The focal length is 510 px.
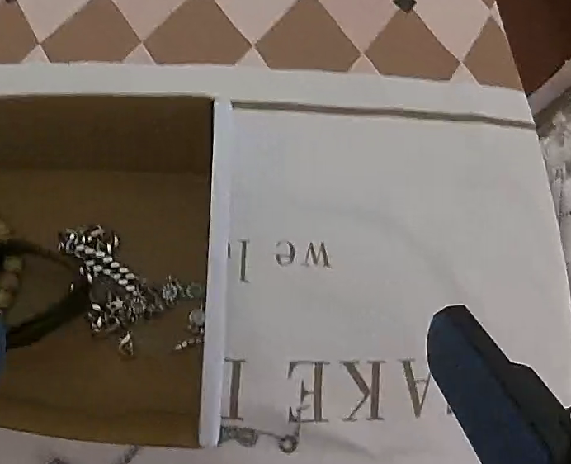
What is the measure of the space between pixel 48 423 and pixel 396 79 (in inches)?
9.25

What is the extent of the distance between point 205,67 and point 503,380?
0.220 meters

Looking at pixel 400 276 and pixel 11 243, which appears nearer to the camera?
pixel 11 243

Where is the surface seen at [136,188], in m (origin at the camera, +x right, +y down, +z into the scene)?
(-0.071, -0.020, 0.236)

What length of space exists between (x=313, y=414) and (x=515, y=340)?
109mm

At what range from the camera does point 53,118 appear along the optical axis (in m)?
0.183

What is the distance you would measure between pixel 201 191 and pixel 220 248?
8.1 cm

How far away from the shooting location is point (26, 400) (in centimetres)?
20.5

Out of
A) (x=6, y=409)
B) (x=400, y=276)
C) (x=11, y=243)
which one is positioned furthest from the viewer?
(x=400, y=276)

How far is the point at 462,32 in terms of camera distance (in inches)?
10.99

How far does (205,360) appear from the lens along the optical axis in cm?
15.4

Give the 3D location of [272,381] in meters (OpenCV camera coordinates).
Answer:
(-0.004, 0.067, 0.224)

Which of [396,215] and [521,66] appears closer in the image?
[396,215]

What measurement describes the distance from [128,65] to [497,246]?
0.713 feet

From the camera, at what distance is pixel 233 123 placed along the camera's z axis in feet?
0.819

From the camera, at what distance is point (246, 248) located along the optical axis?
9.30 inches

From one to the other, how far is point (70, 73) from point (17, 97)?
0.281 ft

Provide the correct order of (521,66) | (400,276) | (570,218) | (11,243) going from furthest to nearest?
(521,66)
(570,218)
(400,276)
(11,243)

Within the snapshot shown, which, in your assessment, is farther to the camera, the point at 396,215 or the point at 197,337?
the point at 396,215

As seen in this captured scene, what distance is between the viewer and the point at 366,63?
26.6 centimetres

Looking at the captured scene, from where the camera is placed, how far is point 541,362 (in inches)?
9.46

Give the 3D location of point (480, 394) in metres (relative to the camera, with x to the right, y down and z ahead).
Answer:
(0.038, 0.031, 0.089)

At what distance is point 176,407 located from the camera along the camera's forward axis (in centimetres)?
21.6
